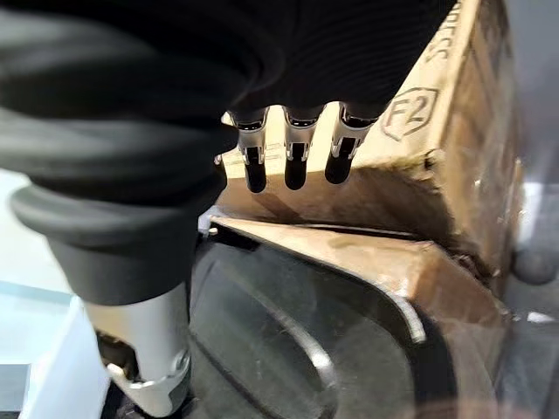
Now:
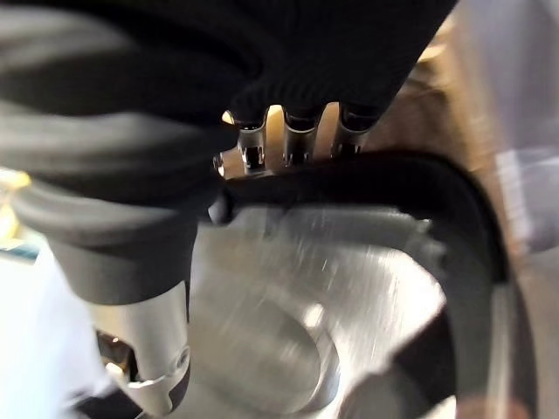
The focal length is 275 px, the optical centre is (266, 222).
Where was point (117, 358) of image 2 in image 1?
on the gripper
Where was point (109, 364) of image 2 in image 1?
on the gripper
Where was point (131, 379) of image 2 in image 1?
on the gripper
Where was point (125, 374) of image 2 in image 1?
on the gripper
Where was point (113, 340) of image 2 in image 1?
on the gripper
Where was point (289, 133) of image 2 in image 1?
on the gripper
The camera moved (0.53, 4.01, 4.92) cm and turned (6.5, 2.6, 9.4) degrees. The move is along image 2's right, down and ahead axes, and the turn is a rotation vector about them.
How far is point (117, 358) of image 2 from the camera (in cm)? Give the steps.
Match in image 1: it moves with the camera, so can't triangulate
Estimated depth ~ 7.3 cm
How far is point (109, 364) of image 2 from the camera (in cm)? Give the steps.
Match in image 1: it moves with the camera, so can't triangulate
Estimated depth ~ 7.4 cm
